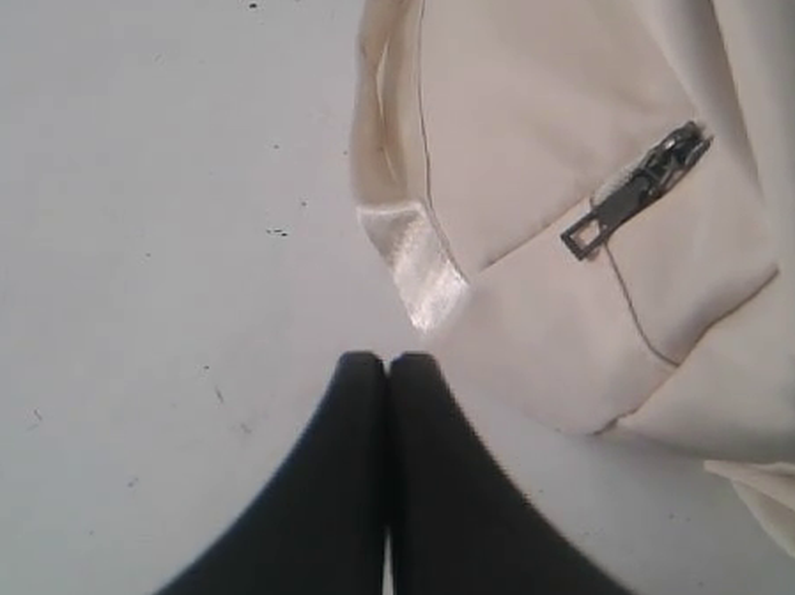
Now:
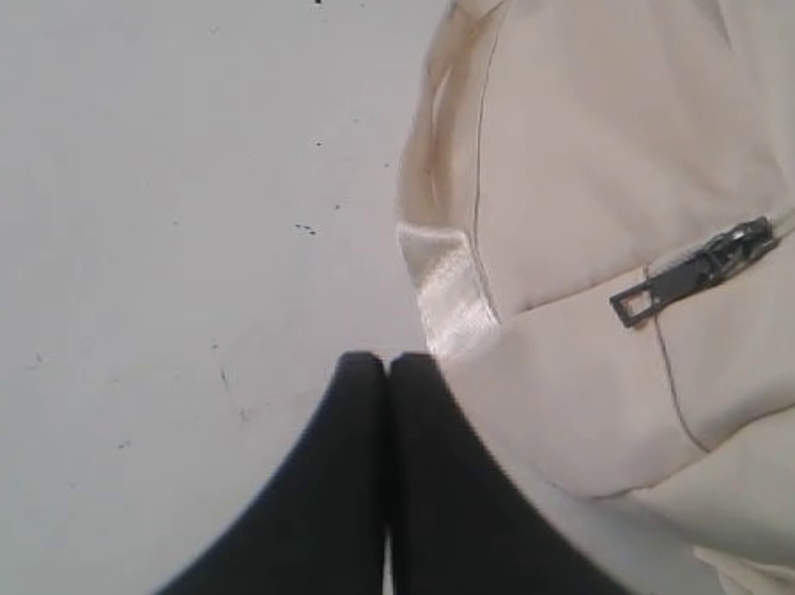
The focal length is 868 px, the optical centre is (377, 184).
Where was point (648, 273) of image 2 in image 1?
[594, 202]
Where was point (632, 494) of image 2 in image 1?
[620, 423]
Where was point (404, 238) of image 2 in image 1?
[366, 220]
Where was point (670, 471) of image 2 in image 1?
[648, 393]
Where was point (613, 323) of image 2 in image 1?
[568, 258]
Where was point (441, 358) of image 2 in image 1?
[426, 332]
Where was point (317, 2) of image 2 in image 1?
[253, 6]
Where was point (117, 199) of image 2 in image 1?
[88, 243]
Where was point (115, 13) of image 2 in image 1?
[57, 62]
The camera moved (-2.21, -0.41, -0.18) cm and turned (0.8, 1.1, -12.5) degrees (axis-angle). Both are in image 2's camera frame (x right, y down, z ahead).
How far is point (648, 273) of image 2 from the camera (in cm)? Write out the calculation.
Match in image 1: (594, 202)
Lens distortion: small
Corrected for the turn = (594, 202) rotated by (-0.8, -1.1, 12.5) degrees = (566, 258)
Disparity in x = 566 − 648 = -82 px
Pixels from centre = 566 − 377 = 189 px
Depth = (focal length × move right − pixels from centre × move ahead) ÷ disparity = (868 × (-2.21) − 189 × (-0.18)) ÷ (-82) = (-1918.28 − (-34.02)) ÷ (-82) = -1884.26 ÷ (-82) = 23.0 cm
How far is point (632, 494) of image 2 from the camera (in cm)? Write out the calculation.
Match in image 1: (620, 423)
Lens distortion: small
Corrected for the turn = (620, 423) rotated by (-0.8, -1.1, 12.5) degrees = (545, 480)
Disparity in x = 545 − 632 = -87 px
Pixels from centre = 545 − 377 = 168 px
Depth = (focal length × move right − pixels from centre × move ahead) ÷ disparity = (868 × (-2.21) − 168 × (-0.18)) ÷ (-87) = (-1918.28 − (-30.24)) ÷ (-87) = -1888.04 ÷ (-87) = 21.7 cm
